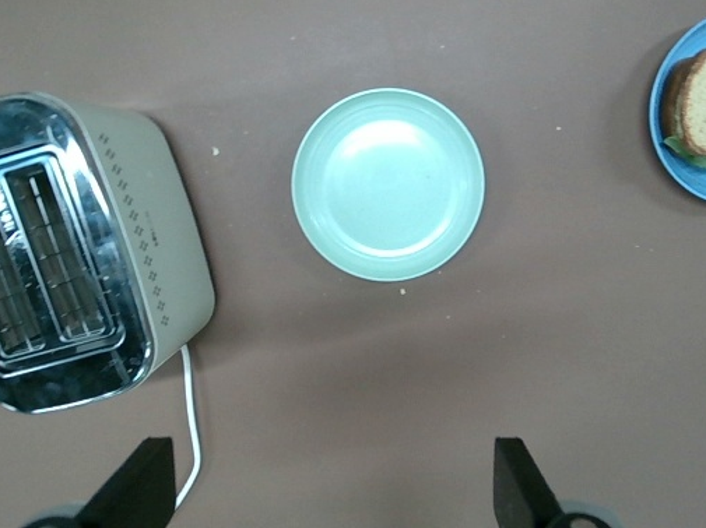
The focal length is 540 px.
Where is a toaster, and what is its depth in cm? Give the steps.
Position in the image: (60, 240)
Opposite edges: (10, 95), (114, 394)
Size in the image = sqrt((114 - 10)**2 + (394 - 95)**2) = 317 px
True size ~ 24.4 cm
Distance = focal length * true size / size in the image = 540 * 24.4 / 317 = 41.6 cm
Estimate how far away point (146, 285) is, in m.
0.440
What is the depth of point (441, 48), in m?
0.560
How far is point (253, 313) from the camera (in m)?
0.609
